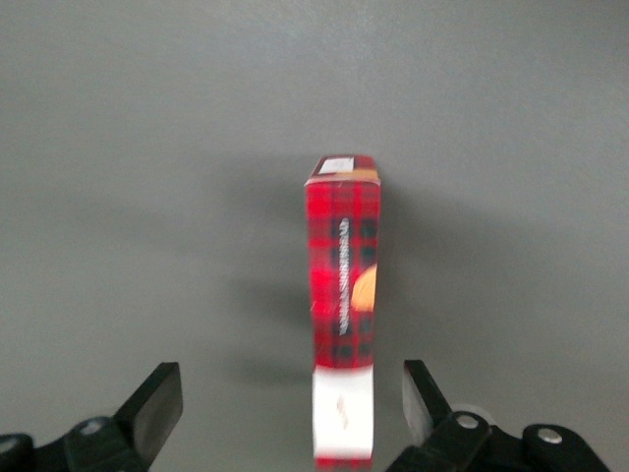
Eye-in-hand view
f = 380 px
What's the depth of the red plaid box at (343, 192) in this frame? Looks like 21.3 cm.
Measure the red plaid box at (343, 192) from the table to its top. It stands 10.4 cm high.
